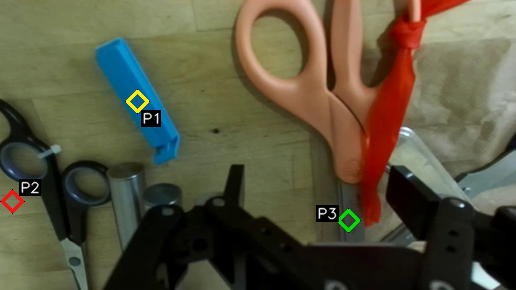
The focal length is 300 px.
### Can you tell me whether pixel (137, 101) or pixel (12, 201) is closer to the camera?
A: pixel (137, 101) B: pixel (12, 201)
A

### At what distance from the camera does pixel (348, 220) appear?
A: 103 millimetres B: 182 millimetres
B

